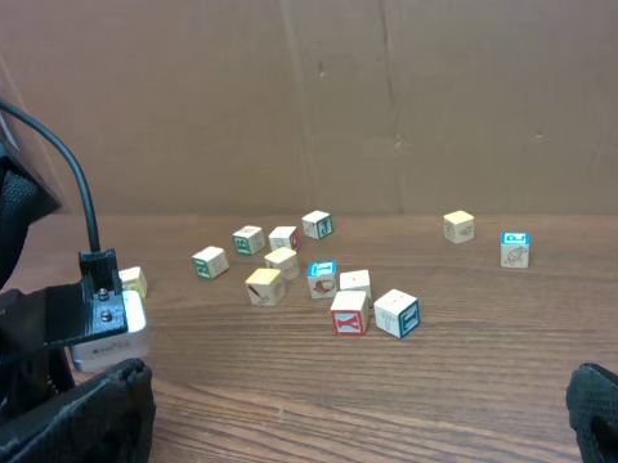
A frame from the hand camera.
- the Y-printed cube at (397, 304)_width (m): 0.05
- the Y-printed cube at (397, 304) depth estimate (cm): 39
